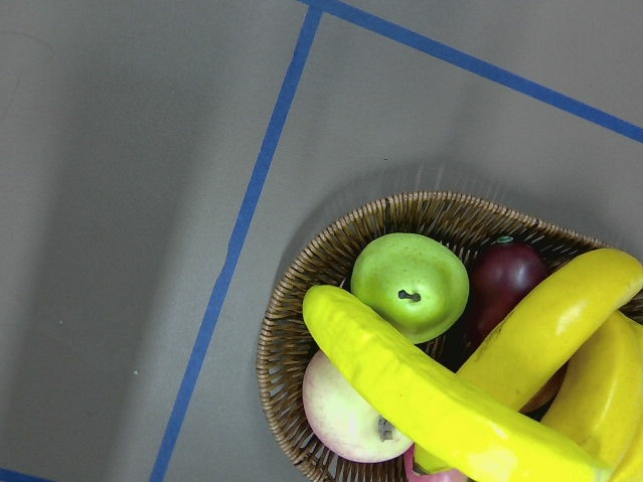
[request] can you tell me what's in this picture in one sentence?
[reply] a woven basket of what looks like toy or real fruit, including a green apple and yellow banana-like pieces, sits on a grey surface marked with blue lines.
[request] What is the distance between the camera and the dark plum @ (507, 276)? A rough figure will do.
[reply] The dark plum @ (507, 276) is at a depth of 0.30 m.
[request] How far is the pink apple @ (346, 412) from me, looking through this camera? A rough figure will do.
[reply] The pink apple @ (346, 412) has a depth from the camera of 0.28 m.
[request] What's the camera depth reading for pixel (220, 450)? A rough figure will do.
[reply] The depth of pixel (220, 450) is 0.36 m.
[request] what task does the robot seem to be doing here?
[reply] probably picking or placing fruit
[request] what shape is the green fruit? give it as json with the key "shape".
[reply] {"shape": "round"}
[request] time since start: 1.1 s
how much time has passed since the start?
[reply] 1.1 s
